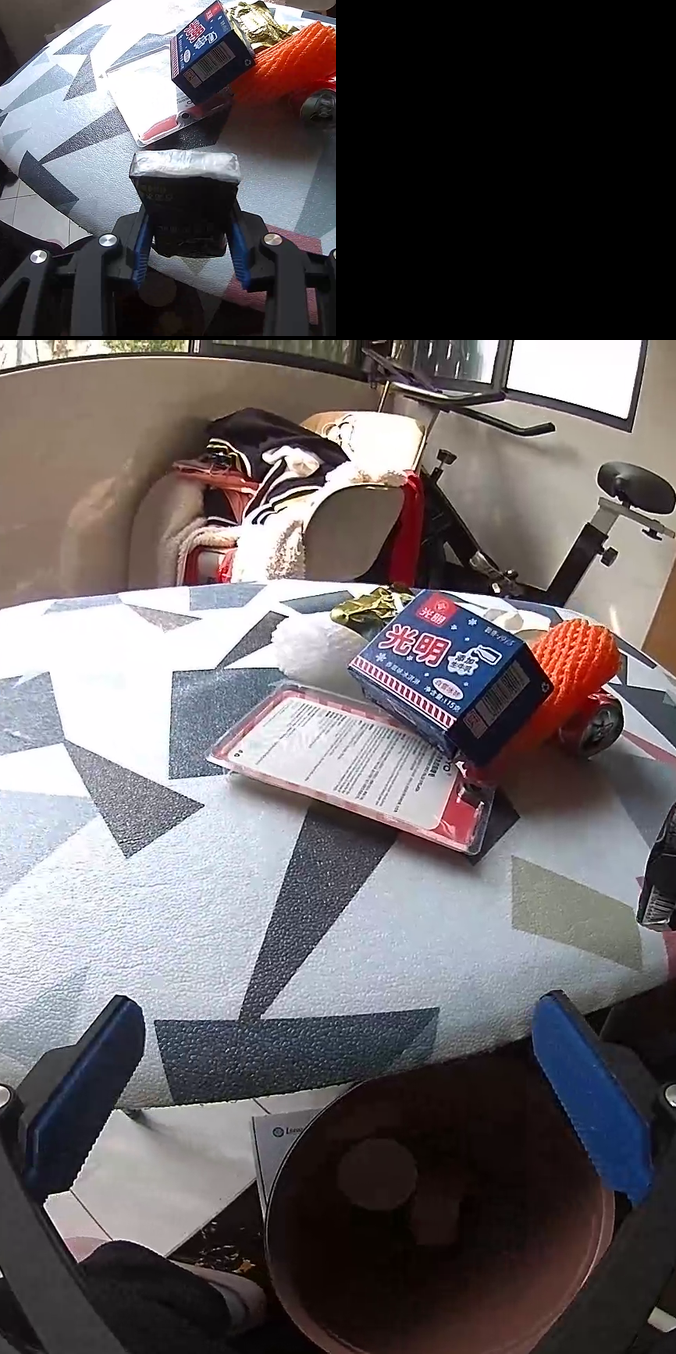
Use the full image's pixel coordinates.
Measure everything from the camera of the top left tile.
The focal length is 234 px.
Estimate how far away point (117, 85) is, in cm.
28.6
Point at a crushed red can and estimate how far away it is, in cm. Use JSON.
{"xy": [330, 97], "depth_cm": 18.6}
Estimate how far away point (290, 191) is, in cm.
18.3
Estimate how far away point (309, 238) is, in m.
0.155
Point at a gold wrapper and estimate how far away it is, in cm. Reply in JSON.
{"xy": [256, 21], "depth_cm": 25.9}
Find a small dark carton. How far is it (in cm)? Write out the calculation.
Location: (185, 199)
Edge pixels: (142, 204), (234, 204)
Apparent span = 234 − 142 = 92 px
Physical span ≈ 4.0 cm
Distance from the camera = focal length × physical span / apparent span = 234 × 4.0 / 92 = 10.2 cm
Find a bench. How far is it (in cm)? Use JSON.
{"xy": [322, 169], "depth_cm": 19.2}
